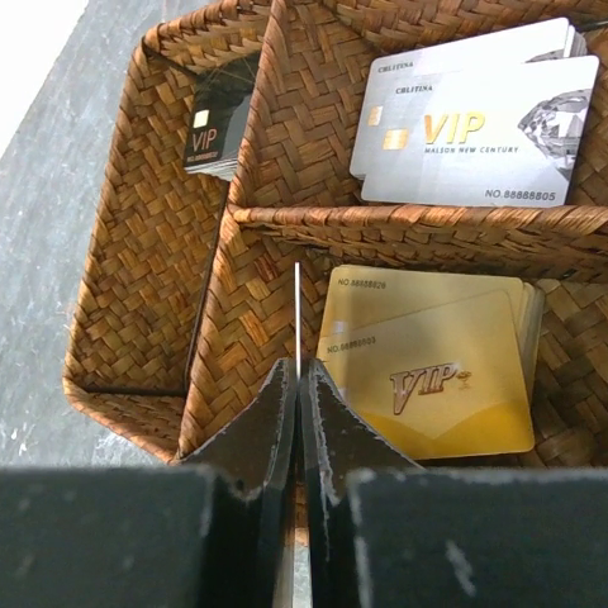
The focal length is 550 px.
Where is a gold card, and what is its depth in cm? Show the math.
Position in the image: (424, 370)
Endpoints: (411, 314), (437, 457)
Apparent size = √((437 − 411)² + (457 − 314)²) = 145 px
Physical size ≈ 5.3 cm
Depth = focal length × physical size / apparent size = 550 × 5.3 / 145 = 20.1 cm
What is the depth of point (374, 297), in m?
0.220
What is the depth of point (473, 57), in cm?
20.6
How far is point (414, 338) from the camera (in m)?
0.205
